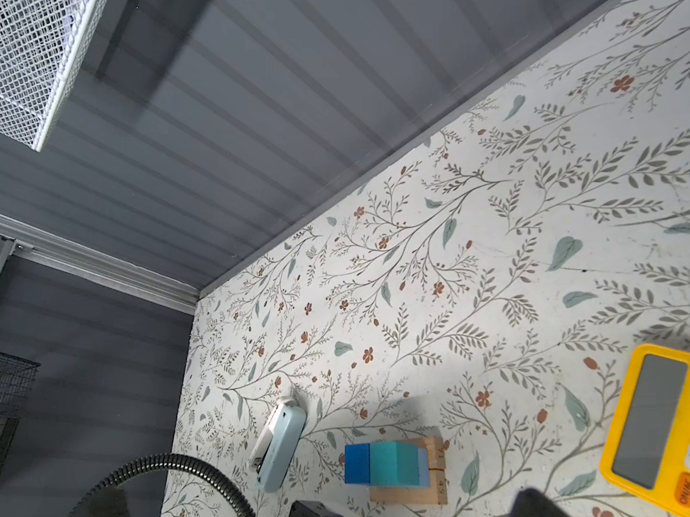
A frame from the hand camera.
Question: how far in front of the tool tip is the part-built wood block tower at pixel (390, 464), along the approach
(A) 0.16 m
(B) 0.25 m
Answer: (A) 0.16 m

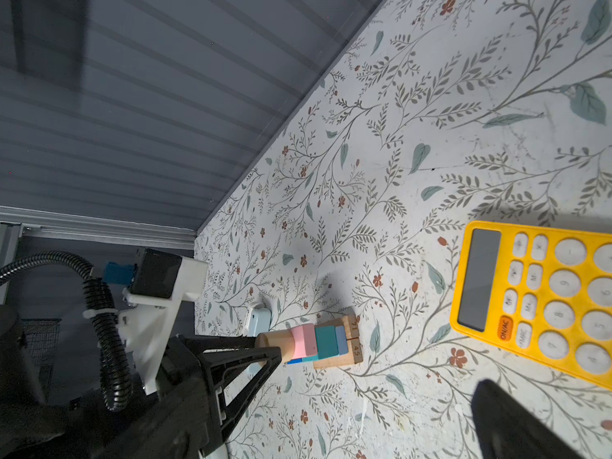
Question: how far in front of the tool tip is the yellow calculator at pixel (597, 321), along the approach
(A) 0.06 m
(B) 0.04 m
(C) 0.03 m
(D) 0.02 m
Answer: (A) 0.06 m

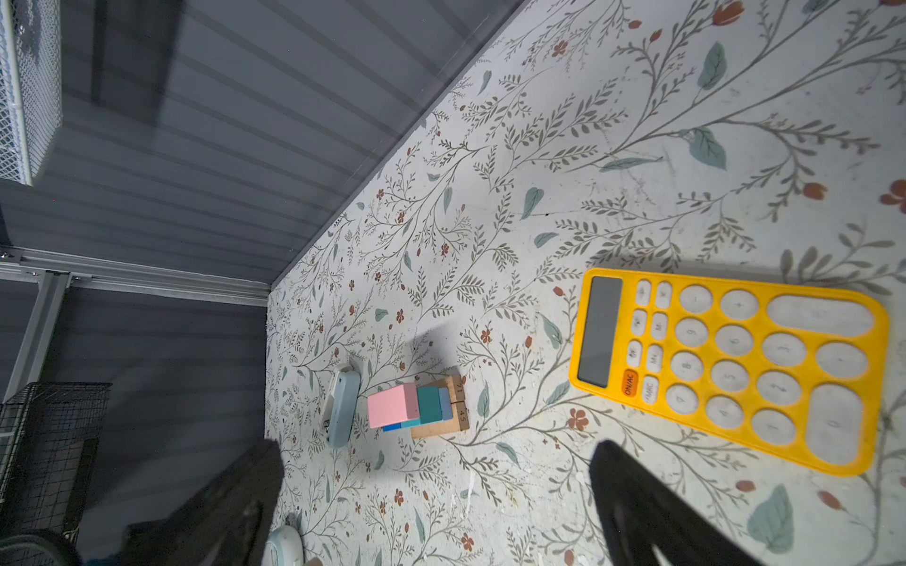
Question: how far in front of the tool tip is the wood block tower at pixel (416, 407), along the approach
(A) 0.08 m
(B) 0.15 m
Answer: (B) 0.15 m

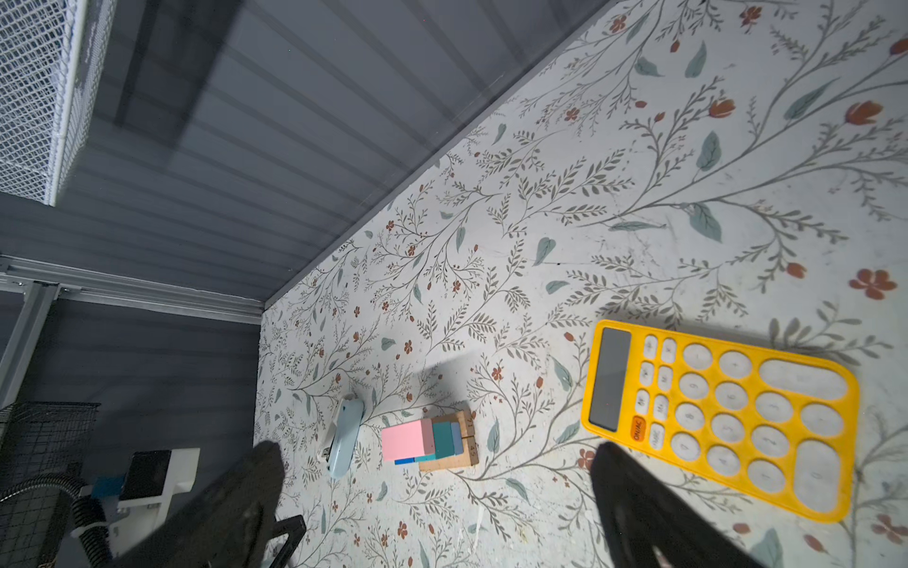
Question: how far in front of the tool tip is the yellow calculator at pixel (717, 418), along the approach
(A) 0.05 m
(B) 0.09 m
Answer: (B) 0.09 m

